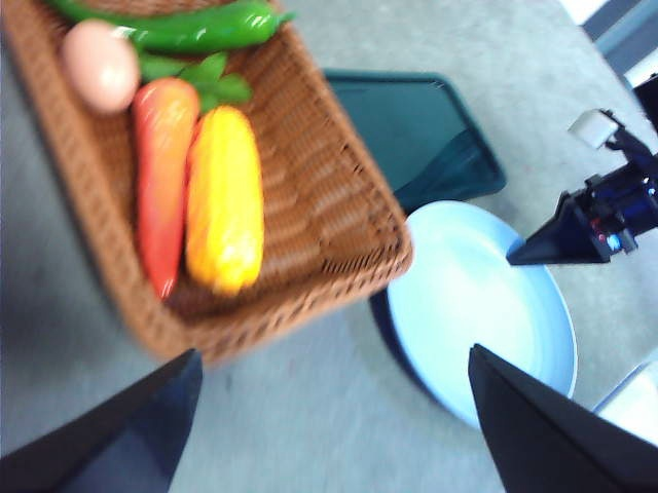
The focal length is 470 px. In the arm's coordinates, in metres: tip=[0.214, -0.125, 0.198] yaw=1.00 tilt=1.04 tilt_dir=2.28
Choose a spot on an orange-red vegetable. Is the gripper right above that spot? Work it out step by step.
Orange-red vegetable: pixel (162, 168)
Going straight down, the gripper lands at: (194, 476)
Error right in the image ≈ -0.058 m
Error up in the image ≈ 0.160 m
Image right, in the arm's axes = (cos(yaw), sin(yaw)) = (cos(1.00), sin(1.00)) = (0.540, 0.841)
Image up, in the arm's axes = (-sin(yaw), cos(yaw)) = (-0.841, 0.540)
Move = error right · image right + error up · image up = -0.058 · (0.540, 0.841) + 0.160 · (-0.841, 0.540) = (-0.166, 0.038) m
New position = tip + move = (0.214, -0.125) + (-0.166, 0.038) = (0.048, -0.087) m
Length of the move = √((-0.166)² + 0.038²) = 0.170 m
Lined up (within 0.02 m)? 0.170 ≥ 0.02, so no
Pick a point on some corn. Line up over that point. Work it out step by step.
Corn: pixel (224, 200)
Going straight down, the gripper lands at: (194, 476)
Error right in the image ≈ -0.021 m (measured parallel to the ground, though from here the point appears right of the landing spot)
Error up in the image ≈ 0.138 m
Image right, in the arm's axes = (cos(yaw), sin(yaw)) = (cos(1.00), sin(1.00)) = (0.540, 0.841)
Image up, in the arm's axes = (-sin(yaw), cos(yaw)) = (-0.841, 0.540)
Move = error right · image right + error up · image up = -0.021 · (0.540, 0.841) + 0.138 · (-0.841, 0.540) = (-0.127, 0.057) m
New position = tip + move = (0.214, -0.125) + (-0.127, 0.057) = (0.087, -0.068) m
Length of the move = √((-0.127)² + 0.057²) = 0.139 m
Already lined up (within 0.02 m)? 0.139 ≥ 0.02, so no
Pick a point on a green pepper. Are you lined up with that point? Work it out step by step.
Green pepper: pixel (194, 26)
Going straight down, the gripper lands at: (194, 476)
Error right in the image ≈ -0.064 m
Error up in the image ≈ 0.292 m
Image right, in the arm's axes = (cos(yaw), sin(yaw)) = (cos(1.00), sin(1.00)) = (0.540, 0.841)
Image up, in the arm's axes = (-sin(yaw), cos(yaw)) = (-0.841, 0.540)
Move = error right · image right + error up · image up = -0.064 · (0.540, 0.841) + 0.292 · (-0.841, 0.540) = (-0.280, 0.104) m
New position = tip + move = (0.214, -0.125) + (-0.280, 0.104) = (-0.066, -0.021) m
Length of the move = √((-0.280)² + 0.104²) = 0.299 m
Lined up (within 0.02 m)? 0.299 ≥ 0.02, so no
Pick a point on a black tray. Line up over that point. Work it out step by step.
Black tray: pixel (411, 128)
Going straight down, the gripper lands at: (194, 476)
Error right in the image ≈ 0.169 m
Error up in the image ≈ 0.350 m
Image right, in the arm's axes = (cos(yaw), sin(yaw)) = (cos(1.00), sin(1.00)) = (0.540, 0.841)
Image up, in the arm's axes = (-sin(yaw), cos(yaw)) = (-0.841, 0.540)
Move = error right · image right + error up · image up = 0.169 · (0.540, 0.841) + 0.350 · (-0.841, 0.540) = (-0.203, 0.331) m
New position = tip + move = (0.214, -0.125) + (-0.203, 0.331) = (0.011, 0.206) m
Length of the move = √((-0.203)² + 0.331²) = 0.388 m
Already lined up (within 0.02 m)? 0.388 ≥ 0.02, so no
